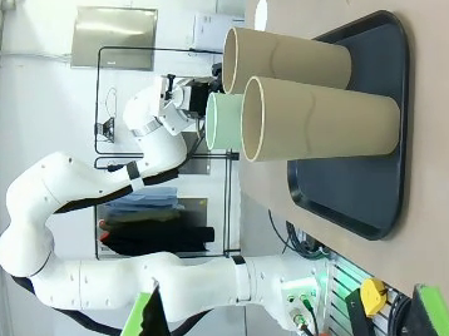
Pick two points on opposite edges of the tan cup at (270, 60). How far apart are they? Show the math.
True span ≈ 16.9 cm
Opposite edges: (223, 60), (350, 60)
Span in pixels = 350 - 223 = 127 px
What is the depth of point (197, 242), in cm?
422.0
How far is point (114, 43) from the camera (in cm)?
411.8
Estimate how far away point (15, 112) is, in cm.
389.1
